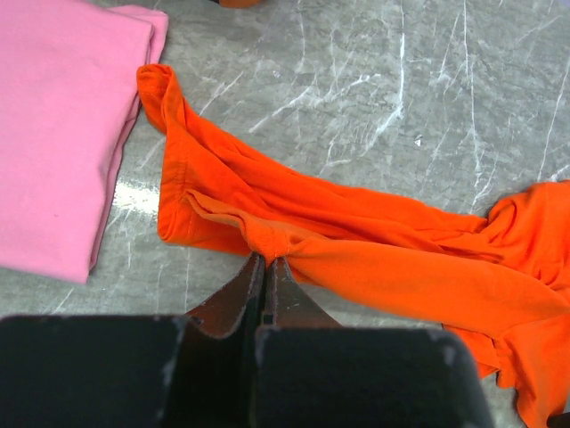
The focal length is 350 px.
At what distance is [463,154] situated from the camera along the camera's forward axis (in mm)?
417

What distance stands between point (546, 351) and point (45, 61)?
1.876ft

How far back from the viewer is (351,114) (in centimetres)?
36.6

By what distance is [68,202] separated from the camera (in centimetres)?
24.7

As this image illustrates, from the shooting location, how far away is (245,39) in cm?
33.1

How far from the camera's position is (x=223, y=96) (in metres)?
0.319

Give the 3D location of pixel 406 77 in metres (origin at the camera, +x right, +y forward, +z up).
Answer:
(0.140, 0.396, 0.159)

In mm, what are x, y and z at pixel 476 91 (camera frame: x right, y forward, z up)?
(241, 433, 157)

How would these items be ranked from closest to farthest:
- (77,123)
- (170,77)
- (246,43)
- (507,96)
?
(77,123)
(170,77)
(246,43)
(507,96)

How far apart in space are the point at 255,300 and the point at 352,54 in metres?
0.350

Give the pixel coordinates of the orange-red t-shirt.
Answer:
[383,267]

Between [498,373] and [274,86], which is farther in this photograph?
[498,373]

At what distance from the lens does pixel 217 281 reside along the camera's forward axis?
0.996 ft

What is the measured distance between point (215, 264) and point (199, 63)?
180mm

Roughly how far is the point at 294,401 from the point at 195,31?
34.8 centimetres

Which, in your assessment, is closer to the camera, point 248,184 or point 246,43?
point 248,184

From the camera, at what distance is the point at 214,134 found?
0.292 metres

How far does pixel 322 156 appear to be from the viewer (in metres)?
0.349
